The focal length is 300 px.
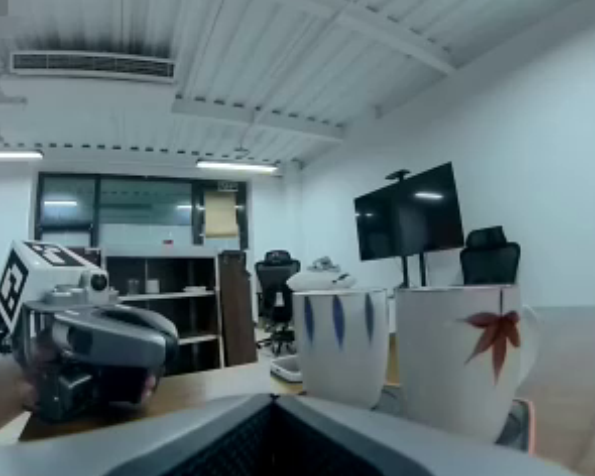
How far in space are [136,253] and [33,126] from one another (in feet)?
10.505

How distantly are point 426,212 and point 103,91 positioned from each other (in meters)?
3.155

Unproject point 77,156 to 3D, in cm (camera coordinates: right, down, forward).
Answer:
(-330.3, -126.6, 386.5)

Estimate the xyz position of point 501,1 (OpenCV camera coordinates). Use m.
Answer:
(1.741, -1.996, 1.934)

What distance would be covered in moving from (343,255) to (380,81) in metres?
2.248

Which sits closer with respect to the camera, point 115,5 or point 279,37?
point 115,5

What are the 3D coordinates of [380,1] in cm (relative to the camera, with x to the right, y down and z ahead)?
(69.6, -193.1, 209.8)

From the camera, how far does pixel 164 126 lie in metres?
3.679

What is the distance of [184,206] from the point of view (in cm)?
471.7

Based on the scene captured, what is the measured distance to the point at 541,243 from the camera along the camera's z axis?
206.3 cm

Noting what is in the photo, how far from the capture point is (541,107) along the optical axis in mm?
2027

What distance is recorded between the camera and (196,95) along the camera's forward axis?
10.667 feet

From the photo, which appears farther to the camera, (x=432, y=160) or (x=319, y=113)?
(x=319, y=113)

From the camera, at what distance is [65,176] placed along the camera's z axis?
3956 millimetres

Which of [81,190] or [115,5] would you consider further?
[81,190]

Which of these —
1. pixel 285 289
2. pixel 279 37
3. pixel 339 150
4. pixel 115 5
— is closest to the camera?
pixel 115 5

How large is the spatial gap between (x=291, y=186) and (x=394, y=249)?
102.39 inches

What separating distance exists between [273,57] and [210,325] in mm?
2562

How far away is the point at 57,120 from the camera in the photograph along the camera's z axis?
3.049 meters

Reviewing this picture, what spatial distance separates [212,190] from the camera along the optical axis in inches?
186.92

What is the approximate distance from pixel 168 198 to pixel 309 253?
8.079ft

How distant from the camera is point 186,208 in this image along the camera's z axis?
472.2cm

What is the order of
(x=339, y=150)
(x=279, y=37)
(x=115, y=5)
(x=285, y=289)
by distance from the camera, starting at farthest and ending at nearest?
(x=339, y=150) → (x=285, y=289) → (x=279, y=37) → (x=115, y=5)
